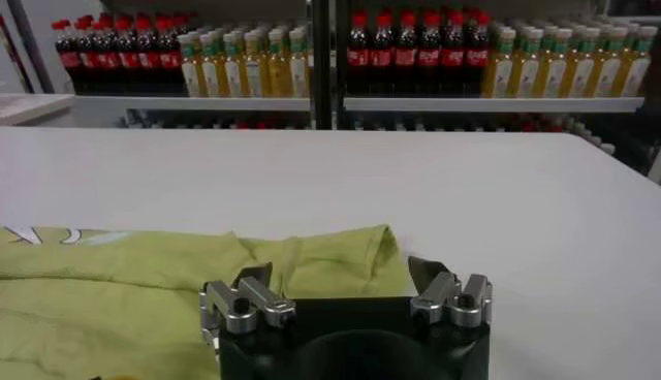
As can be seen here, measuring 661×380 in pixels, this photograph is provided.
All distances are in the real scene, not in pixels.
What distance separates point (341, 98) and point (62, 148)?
0.71 meters

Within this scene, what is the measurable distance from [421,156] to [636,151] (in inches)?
36.73

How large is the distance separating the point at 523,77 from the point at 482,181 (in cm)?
73.4

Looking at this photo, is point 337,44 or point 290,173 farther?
point 337,44

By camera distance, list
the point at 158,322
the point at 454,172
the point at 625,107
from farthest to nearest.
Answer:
the point at 625,107 → the point at 454,172 → the point at 158,322

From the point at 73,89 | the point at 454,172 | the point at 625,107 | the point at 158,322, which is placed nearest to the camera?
the point at 158,322

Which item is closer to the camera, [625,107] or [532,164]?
[532,164]

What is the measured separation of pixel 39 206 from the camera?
40.7cm

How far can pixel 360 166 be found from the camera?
0.49 metres

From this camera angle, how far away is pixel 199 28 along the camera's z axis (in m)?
1.13

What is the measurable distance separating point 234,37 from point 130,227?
2.847 ft

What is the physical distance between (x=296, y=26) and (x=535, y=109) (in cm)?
82.5

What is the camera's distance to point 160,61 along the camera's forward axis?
1090 mm

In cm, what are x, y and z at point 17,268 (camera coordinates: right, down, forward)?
(-29.2, 7.1, 31.0)

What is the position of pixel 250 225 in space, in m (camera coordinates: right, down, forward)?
(-0.091, 0.037, 0.366)

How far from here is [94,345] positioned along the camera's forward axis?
240 mm

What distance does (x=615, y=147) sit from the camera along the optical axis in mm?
1088

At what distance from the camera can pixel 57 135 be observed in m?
0.62

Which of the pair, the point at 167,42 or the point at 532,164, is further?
the point at 167,42

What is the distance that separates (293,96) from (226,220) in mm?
795

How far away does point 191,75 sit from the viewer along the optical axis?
109.8 cm

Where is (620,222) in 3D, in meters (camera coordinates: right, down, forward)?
(0.307, 0.033, 0.360)

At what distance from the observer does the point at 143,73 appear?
1.12 m
